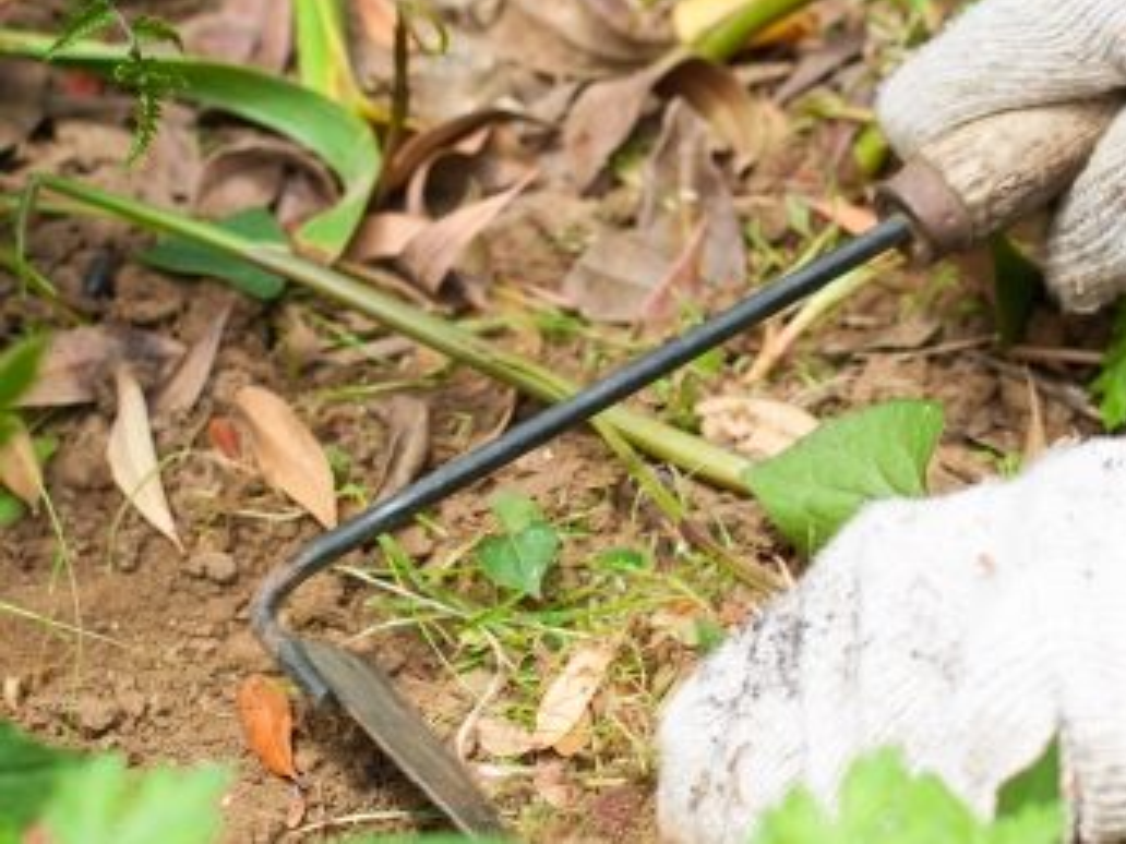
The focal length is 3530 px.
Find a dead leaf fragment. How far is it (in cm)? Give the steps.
Pixel: (139, 456)
Endpoints: (116, 368), (175, 547)
Size in the image = √((175 - 116)² + (547 - 368)²) = 188 px
Actual size ≈ 5.0 cm
Distance from the camera = focal length · actual size / size in the image = 3530 · 5.0 / 188 = 93.9 cm
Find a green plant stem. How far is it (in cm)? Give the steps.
Pixel: (420, 328)
Endpoints: (40, 178), (741, 472)
Size in the image = √((741 - 40)² + (472 - 178)²) = 760 px
Actual size ≈ 20.2 cm
Distance from the camera = focal length · actual size / size in the image = 3530 · 20.2 / 760 = 93.8 cm
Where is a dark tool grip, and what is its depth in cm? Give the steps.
Pixel: (996, 171)
Endpoints: (895, 211), (1121, 106)
Size in the image = √((1121 - 895)² + (211 - 106)²) = 249 px
Actual size ≈ 6.4 cm
Distance from the camera = focal length · actual size / size in the image = 3530 · 6.4 / 249 = 90.7 cm
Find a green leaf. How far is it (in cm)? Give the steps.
Pixel: (273, 116)
Endpoints: (21, 40), (374, 184)
Size in the image = √((374 - 21)² + (184 - 40)²) = 381 px
Actual size ≈ 10.9 cm
Distance from the camera = focal length · actual size / size in the image = 3530 · 10.9 / 381 = 101.0 cm
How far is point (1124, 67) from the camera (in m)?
0.912
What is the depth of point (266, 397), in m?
0.952
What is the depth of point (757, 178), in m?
1.045
